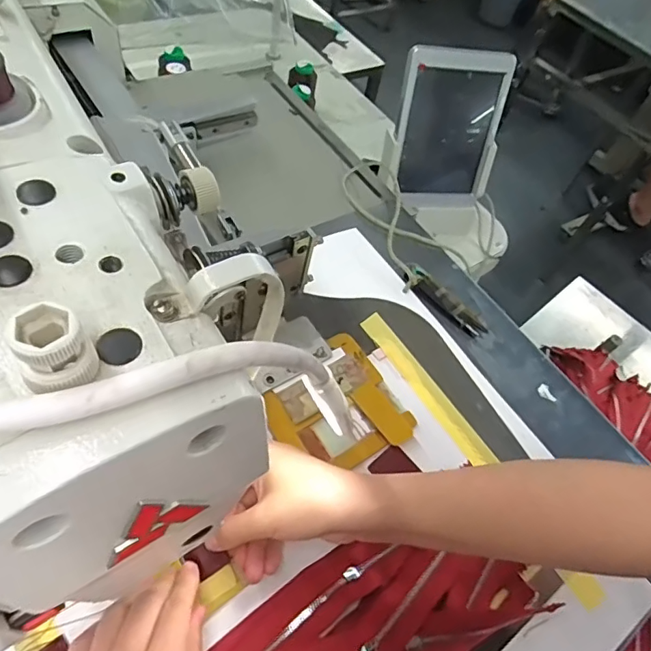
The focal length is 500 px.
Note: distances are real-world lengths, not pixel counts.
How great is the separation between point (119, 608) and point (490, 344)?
0.389m

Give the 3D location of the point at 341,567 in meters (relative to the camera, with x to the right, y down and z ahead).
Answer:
(0.011, 0.175, 0.370)

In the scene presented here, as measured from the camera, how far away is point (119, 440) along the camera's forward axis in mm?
145

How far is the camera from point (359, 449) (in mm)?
426

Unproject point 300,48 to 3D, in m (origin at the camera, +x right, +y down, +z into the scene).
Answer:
(-0.048, -0.537, 0.967)

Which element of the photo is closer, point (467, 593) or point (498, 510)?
point (498, 510)

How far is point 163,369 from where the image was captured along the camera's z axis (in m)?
0.143

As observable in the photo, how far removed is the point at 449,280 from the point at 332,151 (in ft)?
0.798

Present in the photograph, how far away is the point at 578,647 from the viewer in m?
0.365

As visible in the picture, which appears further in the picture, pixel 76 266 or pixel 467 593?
pixel 467 593

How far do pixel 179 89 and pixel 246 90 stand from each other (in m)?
0.090

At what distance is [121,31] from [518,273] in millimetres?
1479

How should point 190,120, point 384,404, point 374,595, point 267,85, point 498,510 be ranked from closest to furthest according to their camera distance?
point 498,510 → point 374,595 → point 384,404 → point 190,120 → point 267,85

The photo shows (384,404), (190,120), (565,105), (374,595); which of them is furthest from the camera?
(565,105)

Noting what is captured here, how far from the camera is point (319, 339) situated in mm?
467

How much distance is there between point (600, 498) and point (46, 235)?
320mm

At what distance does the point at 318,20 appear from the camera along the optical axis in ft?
5.592

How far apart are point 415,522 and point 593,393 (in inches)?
22.21

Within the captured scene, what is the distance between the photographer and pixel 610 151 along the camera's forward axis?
90.96 inches

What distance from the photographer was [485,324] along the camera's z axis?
522 millimetres

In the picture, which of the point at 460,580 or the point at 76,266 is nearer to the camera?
the point at 76,266

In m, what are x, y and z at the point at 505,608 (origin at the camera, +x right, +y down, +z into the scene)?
(0.126, 0.199, 0.359)

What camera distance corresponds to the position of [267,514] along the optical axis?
1.067 feet
